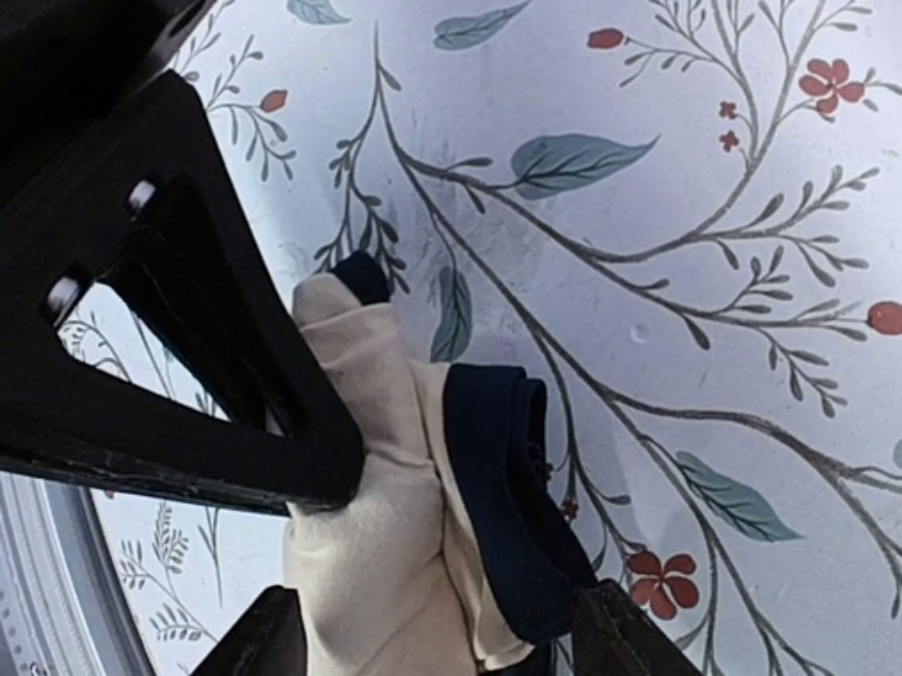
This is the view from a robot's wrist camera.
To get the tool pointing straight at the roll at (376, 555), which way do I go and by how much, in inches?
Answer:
0.4 inches to the left and 0.0 inches up to line up with the roll at (376, 555).
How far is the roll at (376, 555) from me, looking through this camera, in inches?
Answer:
Maybe 4.1 inches.
